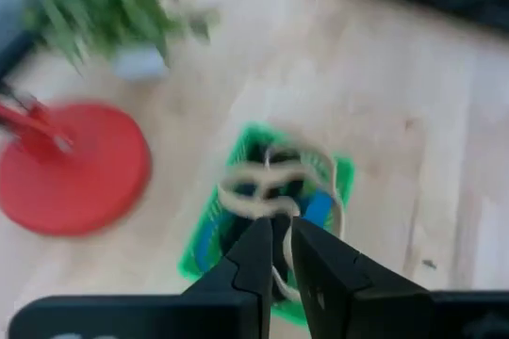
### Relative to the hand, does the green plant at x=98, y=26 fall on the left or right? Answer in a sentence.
With respect to the fingers, the green plant at x=98, y=26 is located on the left.

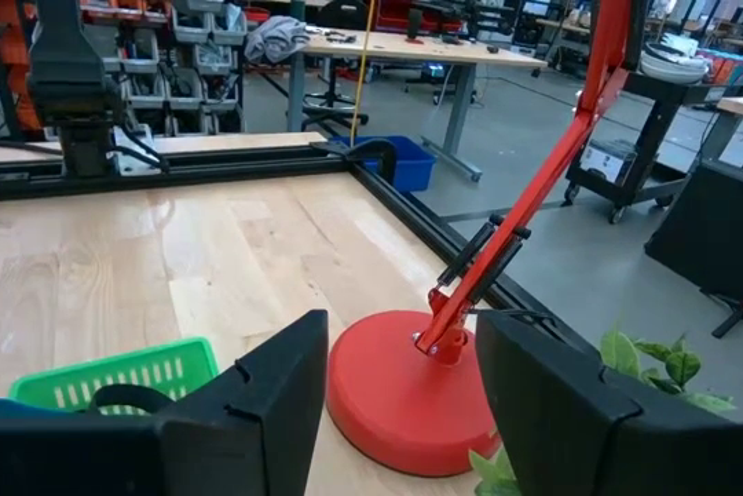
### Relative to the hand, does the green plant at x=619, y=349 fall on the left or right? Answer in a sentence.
With respect to the fingers, the green plant at x=619, y=349 is located on the right.

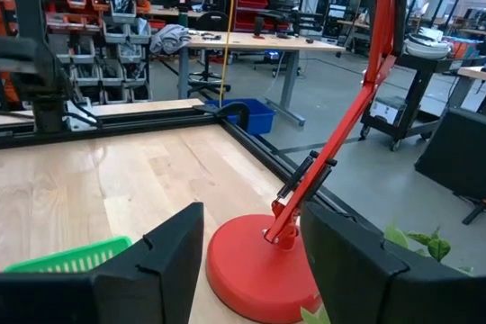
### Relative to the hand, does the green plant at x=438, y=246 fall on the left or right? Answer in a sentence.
With respect to the fingers, the green plant at x=438, y=246 is located on the right.

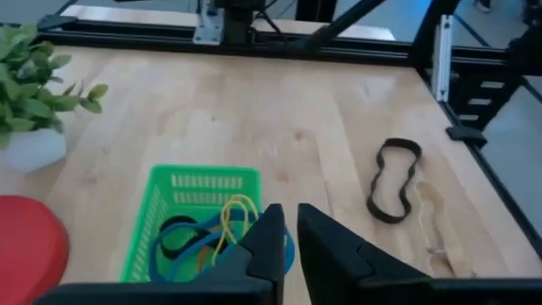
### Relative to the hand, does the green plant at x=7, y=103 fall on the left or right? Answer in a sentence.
With respect to the fingers, the green plant at x=7, y=103 is located on the left.

